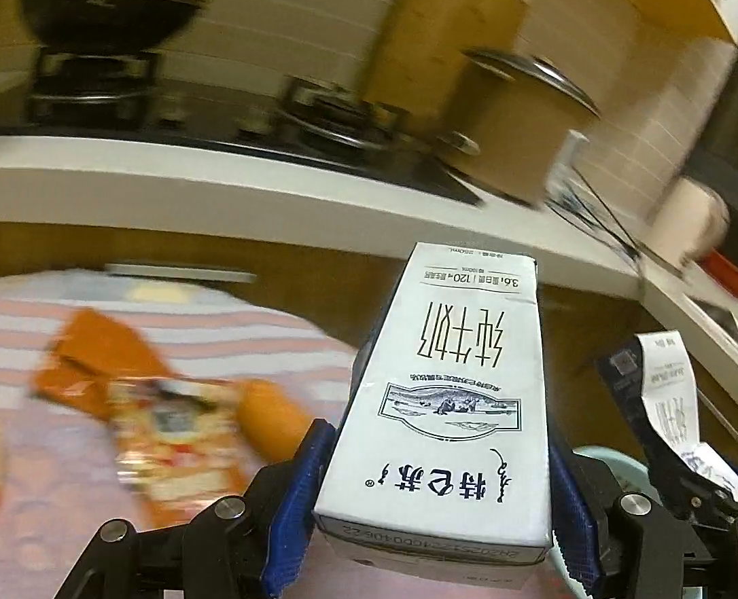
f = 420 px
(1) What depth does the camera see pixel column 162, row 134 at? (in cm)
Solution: 36.6 centimeters
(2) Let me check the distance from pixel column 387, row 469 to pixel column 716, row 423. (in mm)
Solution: 724 millimeters
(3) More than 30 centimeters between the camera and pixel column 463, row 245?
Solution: Yes
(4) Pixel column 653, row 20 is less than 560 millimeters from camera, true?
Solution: No
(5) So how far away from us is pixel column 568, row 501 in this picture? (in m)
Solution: 0.076 meters
